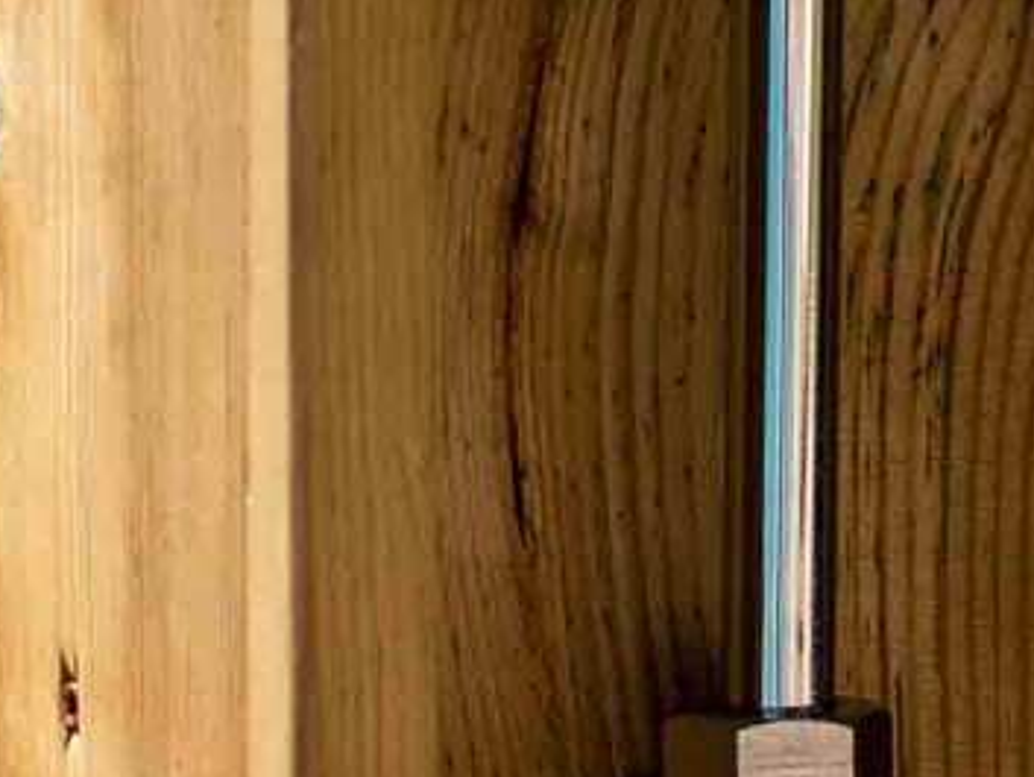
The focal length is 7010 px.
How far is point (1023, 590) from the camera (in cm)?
96.6
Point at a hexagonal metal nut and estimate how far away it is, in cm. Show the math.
Pixel: (780, 760)
Edge pixels: (663, 766), (894, 755)
Size in the image = √((894 − 663)² + (766 − 755)²) = 231 px
Actual size ≈ 3.0 cm
Distance = focal length × actual size / size in the image = 7010 × 3.0 / 231 = 91.0 cm
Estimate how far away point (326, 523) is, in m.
0.869
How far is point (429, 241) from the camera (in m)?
0.879
